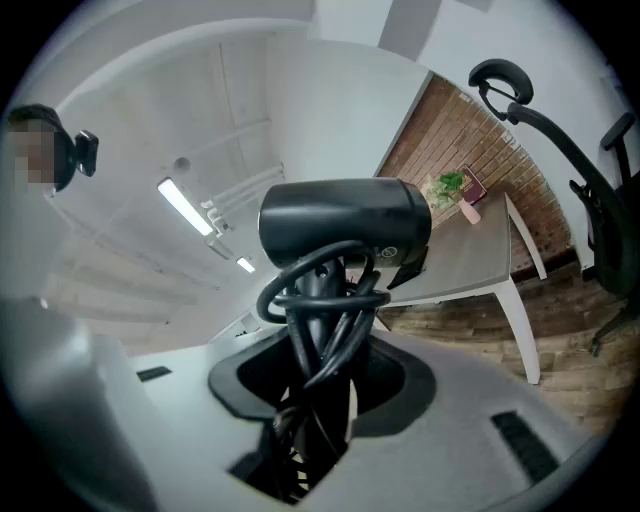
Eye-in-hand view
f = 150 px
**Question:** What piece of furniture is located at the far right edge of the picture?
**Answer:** It is a black office chair.

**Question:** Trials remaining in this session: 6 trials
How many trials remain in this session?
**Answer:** 6 trials

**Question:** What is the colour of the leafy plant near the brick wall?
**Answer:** Green

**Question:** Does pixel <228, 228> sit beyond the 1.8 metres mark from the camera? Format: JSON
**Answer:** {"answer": true}

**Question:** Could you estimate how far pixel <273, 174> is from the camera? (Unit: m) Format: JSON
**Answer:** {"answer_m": 2.15}

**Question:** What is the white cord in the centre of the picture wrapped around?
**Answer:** The cord is black, not white.

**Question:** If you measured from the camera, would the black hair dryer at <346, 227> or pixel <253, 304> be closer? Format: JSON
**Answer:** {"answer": "black hair dryer at <346, 227>"}

